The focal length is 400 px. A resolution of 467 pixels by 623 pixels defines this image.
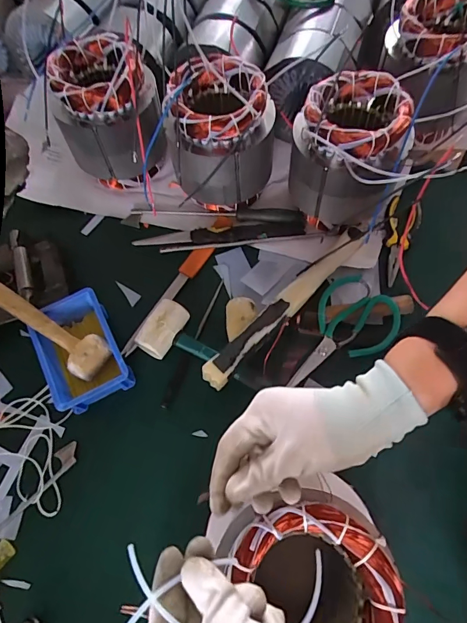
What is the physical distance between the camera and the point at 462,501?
47.7 cm

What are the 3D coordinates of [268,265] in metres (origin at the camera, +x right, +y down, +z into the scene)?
(0.053, -0.071, 0.610)

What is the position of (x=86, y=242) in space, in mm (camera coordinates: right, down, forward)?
(-240, -112, 647)

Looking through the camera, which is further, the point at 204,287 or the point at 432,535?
the point at 204,287

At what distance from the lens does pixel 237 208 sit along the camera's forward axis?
25.02 inches

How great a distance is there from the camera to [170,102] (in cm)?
50.5

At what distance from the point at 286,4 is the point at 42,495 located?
822 mm

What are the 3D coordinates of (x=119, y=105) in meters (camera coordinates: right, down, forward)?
(-0.161, -0.289, 0.558)

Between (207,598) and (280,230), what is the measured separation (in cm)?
49.8

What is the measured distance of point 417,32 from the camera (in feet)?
1.802

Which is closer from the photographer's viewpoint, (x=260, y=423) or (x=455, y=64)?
(x=260, y=423)

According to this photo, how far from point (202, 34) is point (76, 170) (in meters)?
0.309

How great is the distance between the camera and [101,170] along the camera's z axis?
24.73 inches

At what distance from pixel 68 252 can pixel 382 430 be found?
0.547 meters

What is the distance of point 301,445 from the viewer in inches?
11.01

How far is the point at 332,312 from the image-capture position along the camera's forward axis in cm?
55.4

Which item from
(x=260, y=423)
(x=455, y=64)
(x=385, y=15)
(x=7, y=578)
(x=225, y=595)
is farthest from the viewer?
(x=385, y=15)

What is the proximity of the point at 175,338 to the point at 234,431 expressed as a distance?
269mm

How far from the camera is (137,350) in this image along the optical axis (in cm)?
56.0

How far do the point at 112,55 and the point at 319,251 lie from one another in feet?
1.375

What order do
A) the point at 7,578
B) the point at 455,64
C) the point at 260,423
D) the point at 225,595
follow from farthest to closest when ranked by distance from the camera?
the point at 455,64 > the point at 7,578 > the point at 260,423 > the point at 225,595

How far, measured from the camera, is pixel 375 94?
0.522 m

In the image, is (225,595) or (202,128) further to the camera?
(202,128)
